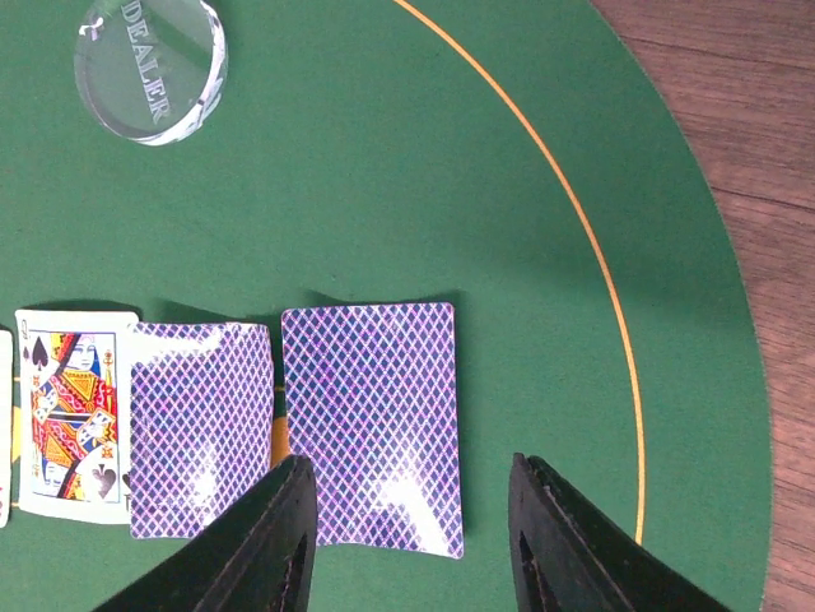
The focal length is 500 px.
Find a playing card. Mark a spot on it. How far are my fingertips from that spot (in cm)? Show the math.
Where the fingertips would meet: at (413, 485), depth ≈ 9.5 cm
Playing card: at (74, 366), depth ≈ 19.6 cm
Forward = object depth − fingertip depth = 19.6 − 9.5 = 10.1 cm
Right of the fingertips ≈ -13.3 cm
Down from the fingertips ≈ -1.0 cm
Total distance = √(forward² + right² + down²) = √(10.1² + (-13.3)² + (-1.0)²) = 16.7 cm
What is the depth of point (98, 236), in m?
0.20
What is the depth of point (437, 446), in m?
0.17
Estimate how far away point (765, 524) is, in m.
0.15
